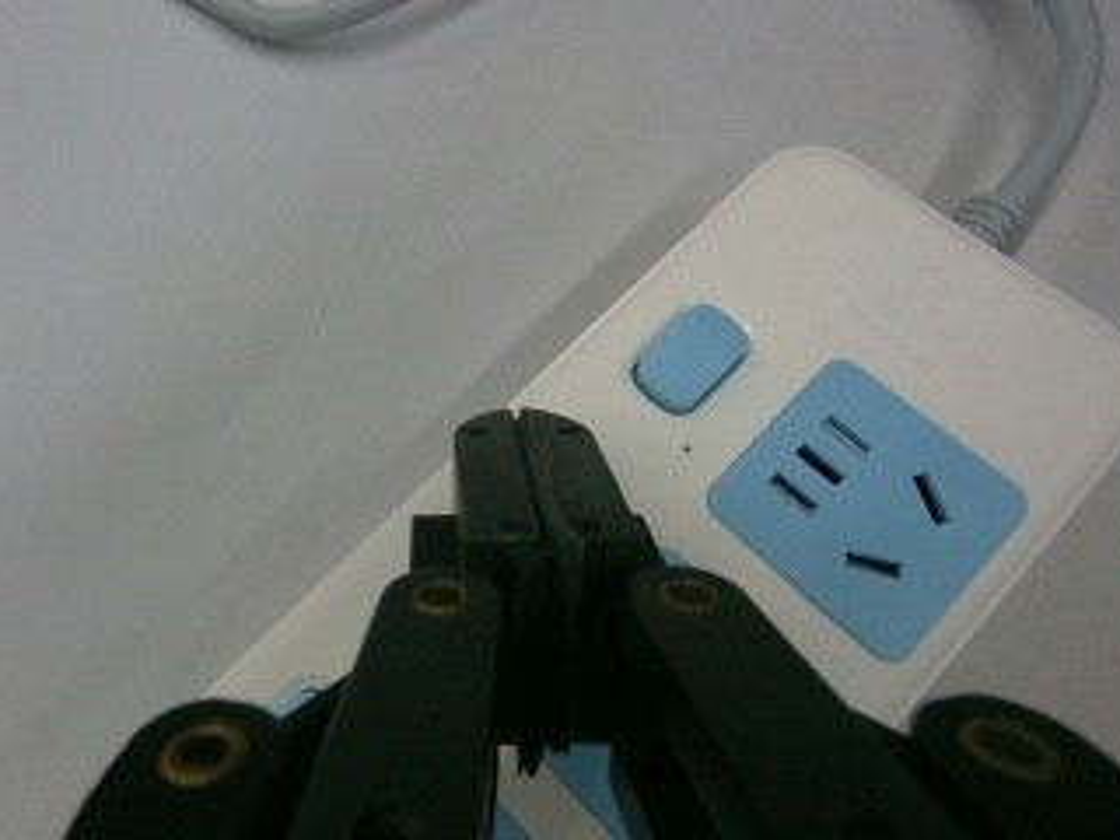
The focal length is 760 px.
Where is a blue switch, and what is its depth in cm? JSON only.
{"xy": [691, 351], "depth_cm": 12.1}
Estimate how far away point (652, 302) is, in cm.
12.6
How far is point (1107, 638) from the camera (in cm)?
12.9
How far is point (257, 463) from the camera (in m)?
0.153
